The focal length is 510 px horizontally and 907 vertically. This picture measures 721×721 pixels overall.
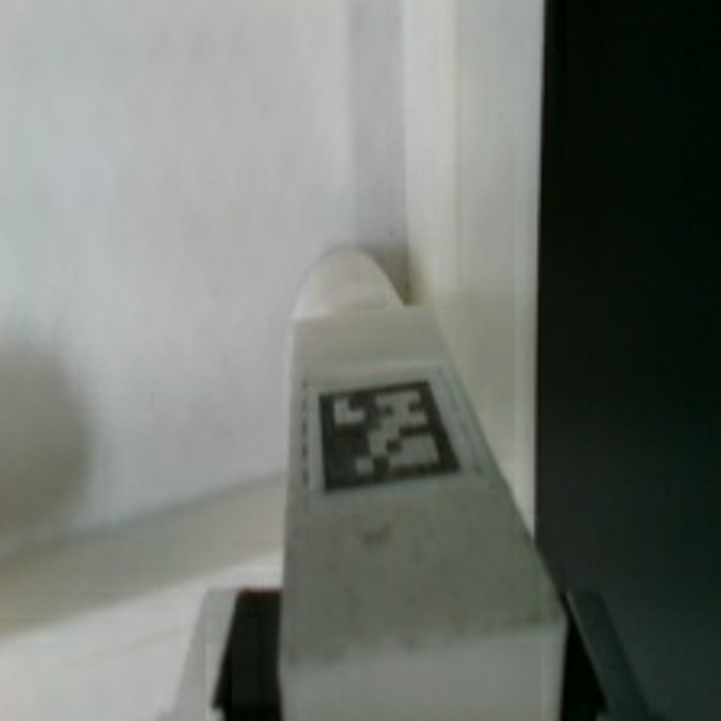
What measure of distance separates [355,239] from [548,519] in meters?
0.084

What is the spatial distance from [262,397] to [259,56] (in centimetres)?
5.2

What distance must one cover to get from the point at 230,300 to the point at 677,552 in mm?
160

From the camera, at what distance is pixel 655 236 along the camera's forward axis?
0.159m

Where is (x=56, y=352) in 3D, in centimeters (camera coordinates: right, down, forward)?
(-8.2, 0.0, 13.4)

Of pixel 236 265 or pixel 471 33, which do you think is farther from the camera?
pixel 236 265

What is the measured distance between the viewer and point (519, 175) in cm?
12.0

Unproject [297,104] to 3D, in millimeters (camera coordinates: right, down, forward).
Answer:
(-18, -37, 134)

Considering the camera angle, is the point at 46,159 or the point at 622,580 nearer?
the point at 46,159

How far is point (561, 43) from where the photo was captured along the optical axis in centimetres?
14.4

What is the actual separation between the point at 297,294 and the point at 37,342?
0.222ft

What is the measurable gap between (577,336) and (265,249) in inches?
3.82

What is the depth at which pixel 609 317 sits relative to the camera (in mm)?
161

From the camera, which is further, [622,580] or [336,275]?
[622,580]

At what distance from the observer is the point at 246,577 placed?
0.127 metres

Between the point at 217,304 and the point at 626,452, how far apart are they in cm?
13.3

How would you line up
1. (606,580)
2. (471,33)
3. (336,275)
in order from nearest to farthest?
1. (471,33)
2. (336,275)
3. (606,580)

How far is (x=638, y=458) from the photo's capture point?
0.171m

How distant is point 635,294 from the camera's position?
0.529 feet

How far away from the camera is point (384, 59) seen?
136mm

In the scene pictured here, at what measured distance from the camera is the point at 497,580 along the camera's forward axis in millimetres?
66

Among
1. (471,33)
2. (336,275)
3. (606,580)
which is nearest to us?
(471,33)

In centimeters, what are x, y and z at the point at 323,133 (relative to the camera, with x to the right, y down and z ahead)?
(-1.1, -3.3, 13.7)
